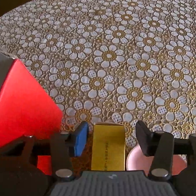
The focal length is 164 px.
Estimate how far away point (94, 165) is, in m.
0.131
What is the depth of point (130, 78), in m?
0.208
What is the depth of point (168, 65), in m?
0.218
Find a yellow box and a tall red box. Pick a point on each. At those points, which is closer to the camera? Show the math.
Yellow box: at (108, 148), depth ~ 13.8 cm
Tall red box: at (22, 106), depth ~ 10.2 cm
Compare the depths: 10.2 < 13.8
Closer to the camera: tall red box
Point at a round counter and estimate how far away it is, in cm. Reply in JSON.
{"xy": [157, 32], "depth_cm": 24.8}
